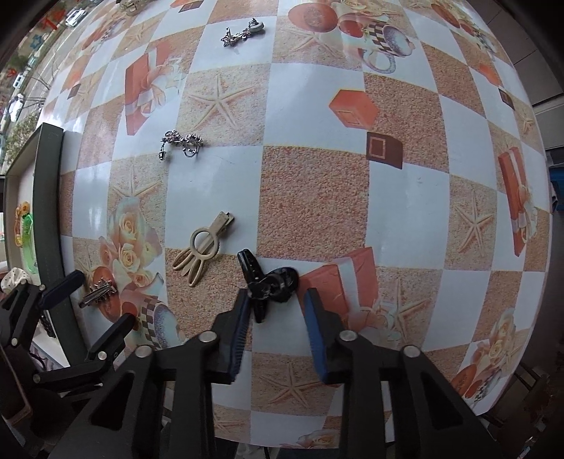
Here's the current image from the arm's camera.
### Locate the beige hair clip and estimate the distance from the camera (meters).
[202, 252], 0.127m

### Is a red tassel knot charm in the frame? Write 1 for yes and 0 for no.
0

